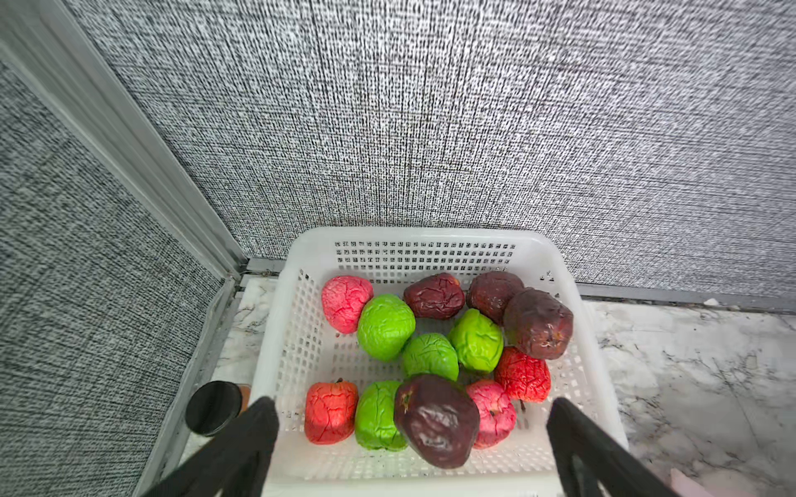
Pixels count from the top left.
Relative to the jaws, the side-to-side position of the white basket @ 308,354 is 11.9 cm left.
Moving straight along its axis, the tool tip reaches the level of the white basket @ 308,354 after 18.5 cm.
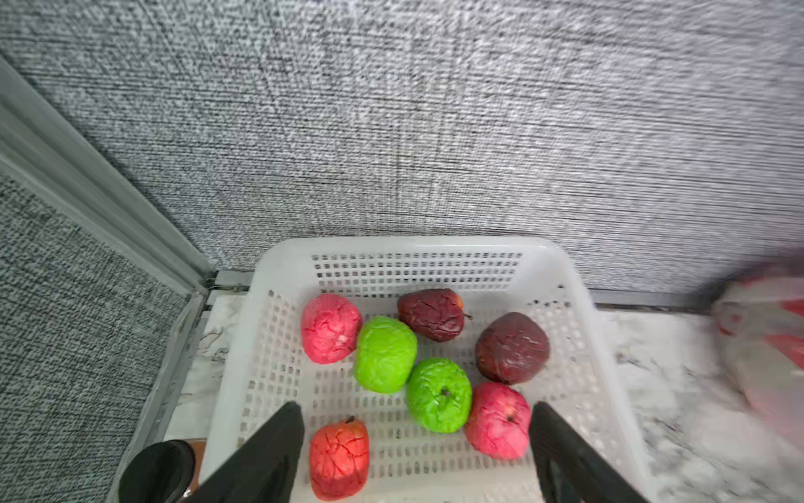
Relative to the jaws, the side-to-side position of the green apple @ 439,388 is 2.8 cm right.
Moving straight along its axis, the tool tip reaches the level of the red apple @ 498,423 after 10.7 cm.
